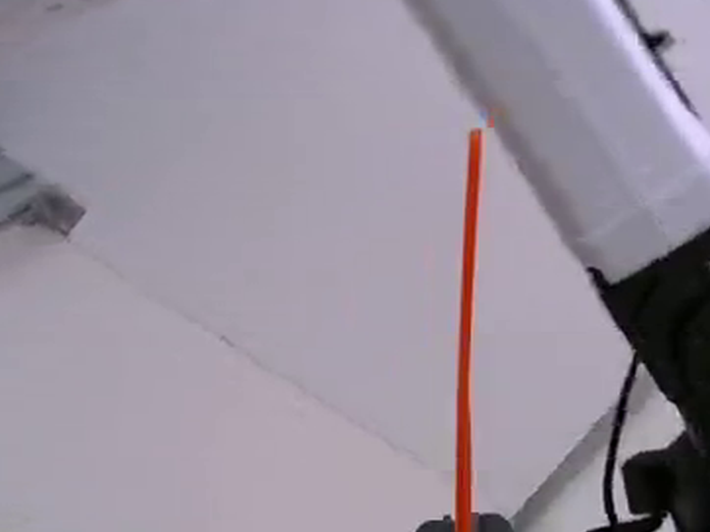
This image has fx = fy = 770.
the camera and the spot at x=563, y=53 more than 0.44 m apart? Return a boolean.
false

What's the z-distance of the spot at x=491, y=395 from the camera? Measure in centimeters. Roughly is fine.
Roughly 89 cm.

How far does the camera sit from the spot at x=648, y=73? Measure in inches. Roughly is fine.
Roughly 9 in.

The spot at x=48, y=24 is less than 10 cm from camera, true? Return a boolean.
false

